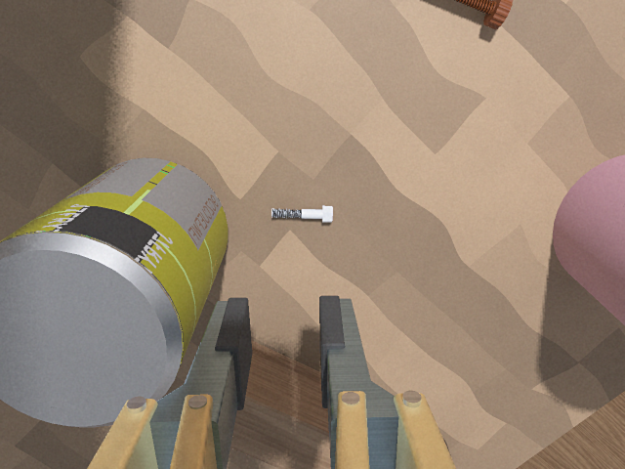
The range offset of the bolt at (306, 213) beyond the can at (107, 292) is 101 mm.
The distance from the camera to the point at (43, 1) is 231 mm.
The point at (572, 448) appears at a camera distance of 1166 mm.
Straight-line distance, the bolt at (306, 213) to the block at (282, 413): 99 mm.
A string stretched from the point at (302, 113) to the point at (43, 1) would measure 125 mm.
Looking through the camera, the block at (282, 413) is about 253 mm away.
From where the picture was taken, the point at (576, 99) is about 247 mm away.
Seen from the camera, the point at (239, 120) lies at a depth of 250 mm.
